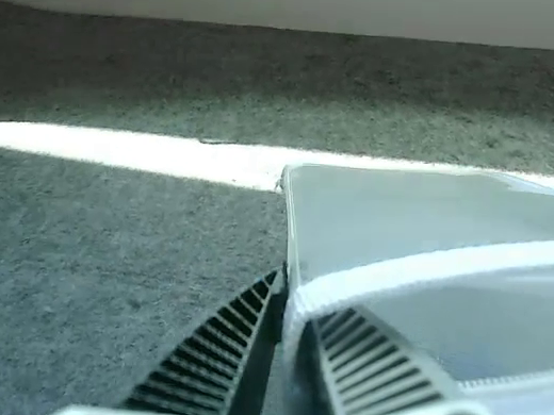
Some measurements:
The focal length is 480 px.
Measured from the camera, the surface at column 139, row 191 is 0.36 m away.
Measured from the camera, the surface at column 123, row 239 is 0.34 m away.
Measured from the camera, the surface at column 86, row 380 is 0.28 m away.
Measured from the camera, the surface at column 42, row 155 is 0.39 m away.
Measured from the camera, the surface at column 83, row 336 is 0.29 m away.
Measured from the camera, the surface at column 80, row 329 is 0.29 m away.
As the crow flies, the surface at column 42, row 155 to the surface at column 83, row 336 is 0.17 m.
